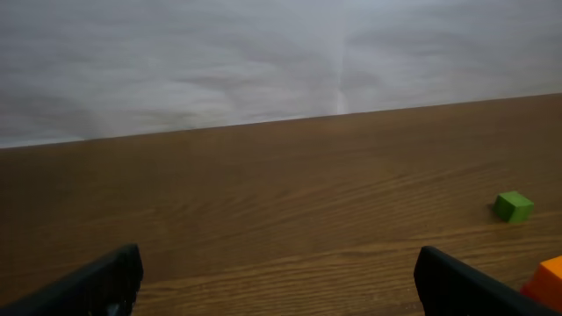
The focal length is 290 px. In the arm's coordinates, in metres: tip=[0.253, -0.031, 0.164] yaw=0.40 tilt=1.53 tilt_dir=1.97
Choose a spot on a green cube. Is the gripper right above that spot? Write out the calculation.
Green cube: pixel (514, 205)
Spot straight below the gripper: below the picture
Offset right in the picture ≈ 0.271 m
Offset up in the picture ≈ 0.222 m
Picture right, in the arm's axes = (cos(yaw), sin(yaw)) = (cos(0.40), sin(0.40)) = (0.921, 0.389)
Picture up, in the arm's axes = (-sin(yaw), cos(yaw)) = (-0.389, 0.921)
Move = offset right × picture right + offset up × picture up = 0.271 × (0.921, 0.389) + 0.222 × (-0.389, 0.921) = (0.163, 0.310) m
New position = tip + move = (0.253, -0.031) + (0.163, 0.310) = (0.416, 0.279) m
Length of the move = √(0.163² + 0.310²) = 0.350 m
Lined up (within 0.02 m)? 0.350 ≥ 0.02, so no
